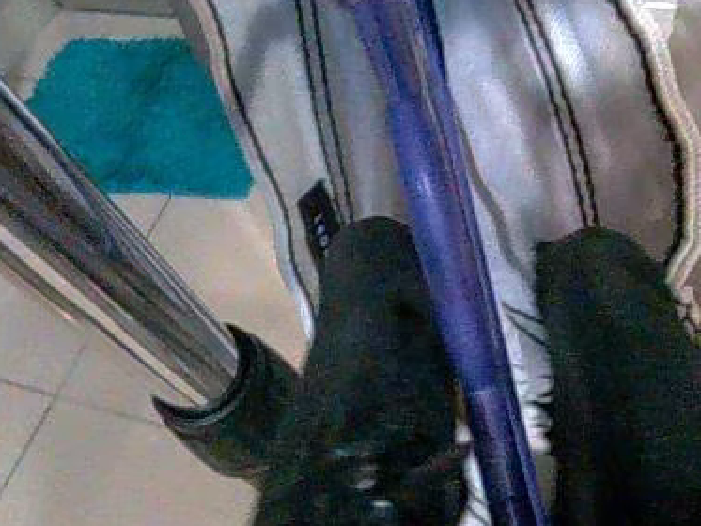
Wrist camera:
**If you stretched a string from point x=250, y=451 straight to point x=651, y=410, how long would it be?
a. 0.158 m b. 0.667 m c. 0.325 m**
a

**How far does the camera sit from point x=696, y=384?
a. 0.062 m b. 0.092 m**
a

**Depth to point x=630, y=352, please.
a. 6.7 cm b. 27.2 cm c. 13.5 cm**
a

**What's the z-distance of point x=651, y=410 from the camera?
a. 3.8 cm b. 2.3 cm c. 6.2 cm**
c

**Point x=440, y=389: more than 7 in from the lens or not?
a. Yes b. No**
b

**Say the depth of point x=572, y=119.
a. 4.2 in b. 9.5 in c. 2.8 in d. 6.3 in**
a

